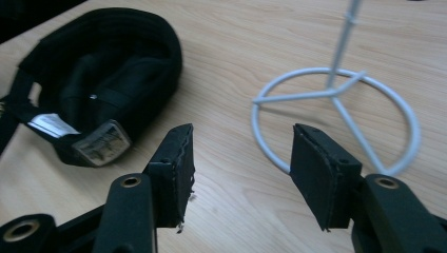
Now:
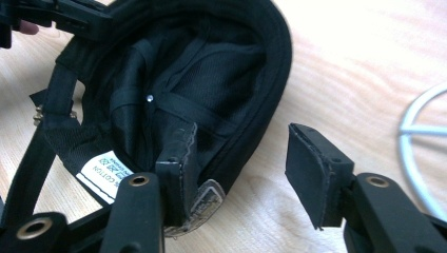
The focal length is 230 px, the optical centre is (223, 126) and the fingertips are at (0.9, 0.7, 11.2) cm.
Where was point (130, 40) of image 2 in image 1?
[77, 54]
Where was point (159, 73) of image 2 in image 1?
[102, 79]
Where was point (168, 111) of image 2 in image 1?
[103, 100]
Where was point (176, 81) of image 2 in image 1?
[109, 81]
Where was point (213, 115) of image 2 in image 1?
[133, 101]
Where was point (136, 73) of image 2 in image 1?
[81, 77]
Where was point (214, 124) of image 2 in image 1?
[134, 107]
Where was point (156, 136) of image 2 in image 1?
[95, 118]
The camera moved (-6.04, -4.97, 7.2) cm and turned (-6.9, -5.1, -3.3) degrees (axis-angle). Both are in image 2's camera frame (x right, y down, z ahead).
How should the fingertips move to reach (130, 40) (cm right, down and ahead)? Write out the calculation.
Same point in image 1: (77, 54)
Lens distortion: small
Without the rotation = (77, 54) rotated by (6.9, 5.1, 3.3) degrees = (103, 19)
Disparity in x = 103 - 130 = -27 px
Pixels from centre = 103 - 223 = -120 px
Depth = (focal length × move right - pixels from centre × move ahead) / disparity = (230 × (-6.04) - (-120) × 7.2) / (-27) = (-1389.2 - (-864)) / (-27) = -525.2 / (-27) = 19.5 cm
Right of the camera = (x - centre x) × depth / focal length = (130 - 223) × 19.5 / 230 = -7.9 cm
Down from the camera = (y - centre y) × depth / focal length = (40 - 126) × 19.5 / 230 = -7.3 cm
Offset = (right, down, depth) - fingertips = (-7.9, -7.3, 19.5) - (0.9, 0.7, 11.2) = (-8.8, -8.0, 8.3) cm
Would the fingertips close on that exact spot? no
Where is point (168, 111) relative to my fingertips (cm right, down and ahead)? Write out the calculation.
Same point in image 1: (103, 100)
Lens distortion: small
Without the rotation = (103, 100) rotated by (6.9, 5.1, 3.3) degrees = (128, 67)
Disparity in y = 67 - 111 = -44 px
Pixels from centre = 67 - 126 = -59 px
Depth = (focal length × move down - pixels from centre × move ahead) / disparity = (230 × (-4.97) - (-59) × 7.2) / (-44) = (-1143.1 - (-424.8)) / (-44) = -718.3 / (-44) = 16.3 cm
Right of the camera = (x - centre x) × depth / focal length = (168 - 223) × 16.3 / 230 = -3.9 cm
Down from the camera = (y - centre y) × depth / focal length = (111 - 126) × 16.3 / 230 = -1.1 cm
Offset = (right, down, depth) - fingertips = (-3.9, -1.1, 16.3) - (0.9, 0.7, 11.2) = (-4.8, -1.8, 5.1) cm
Would the fingertips close on that exact spot? no
